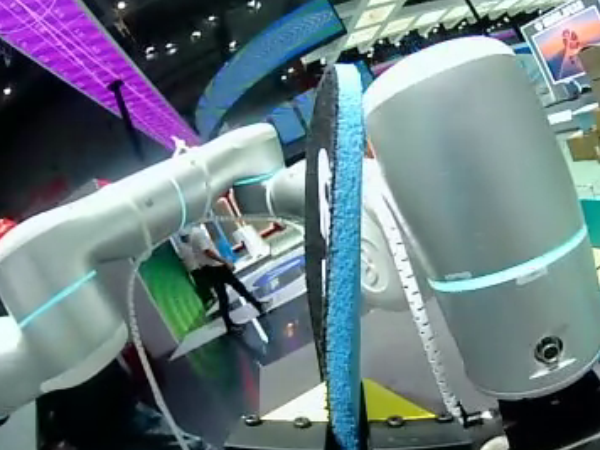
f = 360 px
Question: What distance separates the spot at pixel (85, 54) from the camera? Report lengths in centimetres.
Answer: The range from the camera to the spot at pixel (85, 54) is 551 centimetres.

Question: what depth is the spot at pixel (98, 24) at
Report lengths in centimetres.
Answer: The range from the camera to the spot at pixel (98, 24) is 498 centimetres.

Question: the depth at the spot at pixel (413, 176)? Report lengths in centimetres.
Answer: The spot at pixel (413, 176) has a depth from the camera of 15 centimetres.

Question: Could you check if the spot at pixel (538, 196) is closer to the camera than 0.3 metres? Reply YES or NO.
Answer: YES

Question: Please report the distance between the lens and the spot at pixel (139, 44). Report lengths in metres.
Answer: The distance from the camera to the spot at pixel (139, 44) is 6.45 metres.

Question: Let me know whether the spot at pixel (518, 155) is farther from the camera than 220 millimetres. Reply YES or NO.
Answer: NO

